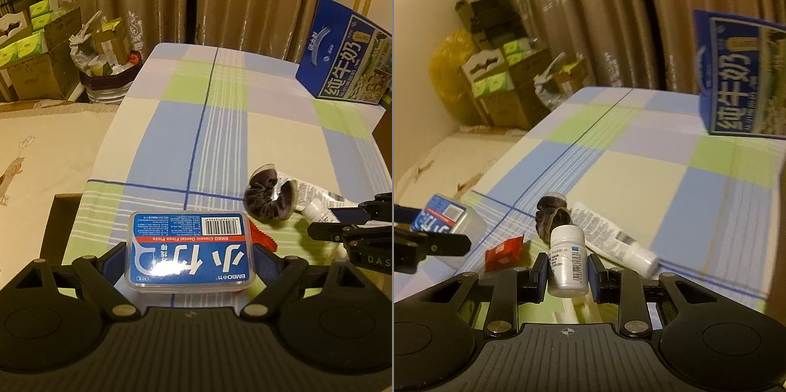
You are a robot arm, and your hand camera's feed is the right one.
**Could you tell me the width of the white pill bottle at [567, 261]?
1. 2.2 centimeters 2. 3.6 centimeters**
1

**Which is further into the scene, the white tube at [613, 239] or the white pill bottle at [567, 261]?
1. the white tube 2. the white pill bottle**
1

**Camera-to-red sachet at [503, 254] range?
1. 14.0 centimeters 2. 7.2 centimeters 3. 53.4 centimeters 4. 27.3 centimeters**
4

